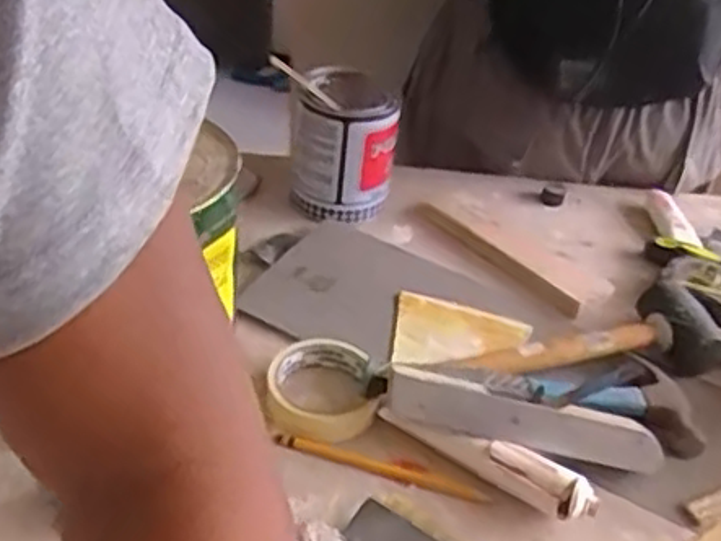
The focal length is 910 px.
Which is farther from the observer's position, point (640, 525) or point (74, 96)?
point (640, 525)

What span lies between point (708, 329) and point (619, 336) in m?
0.08

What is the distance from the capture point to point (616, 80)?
3.045ft

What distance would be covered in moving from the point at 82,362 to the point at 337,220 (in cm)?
68.7

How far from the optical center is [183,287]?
0.27m

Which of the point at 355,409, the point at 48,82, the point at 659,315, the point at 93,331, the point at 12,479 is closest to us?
the point at 48,82

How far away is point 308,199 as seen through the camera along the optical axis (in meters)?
0.93

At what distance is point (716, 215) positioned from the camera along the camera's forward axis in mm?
1046

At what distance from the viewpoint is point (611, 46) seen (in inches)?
36.32

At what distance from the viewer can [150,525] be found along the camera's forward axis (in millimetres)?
262

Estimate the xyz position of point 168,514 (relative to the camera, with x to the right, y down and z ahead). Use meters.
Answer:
(-0.056, 0.070, 0.262)

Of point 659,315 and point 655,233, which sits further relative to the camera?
point 655,233

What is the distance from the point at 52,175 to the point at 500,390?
0.54 metres

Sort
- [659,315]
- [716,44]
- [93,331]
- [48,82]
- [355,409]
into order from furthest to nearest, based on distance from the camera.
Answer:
[716,44] > [659,315] > [355,409] > [93,331] > [48,82]

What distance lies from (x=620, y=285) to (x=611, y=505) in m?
0.27

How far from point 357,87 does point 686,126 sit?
0.35 m

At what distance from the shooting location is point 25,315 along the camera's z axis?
23.5 cm

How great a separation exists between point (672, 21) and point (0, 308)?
0.85 metres

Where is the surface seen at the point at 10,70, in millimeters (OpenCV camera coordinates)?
(-84, -48, 214)

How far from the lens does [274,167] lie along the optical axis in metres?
0.95

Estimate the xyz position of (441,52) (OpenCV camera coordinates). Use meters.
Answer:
(0.097, -0.259, 1.078)

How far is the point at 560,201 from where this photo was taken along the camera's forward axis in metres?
1.01

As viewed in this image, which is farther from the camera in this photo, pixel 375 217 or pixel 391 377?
pixel 375 217
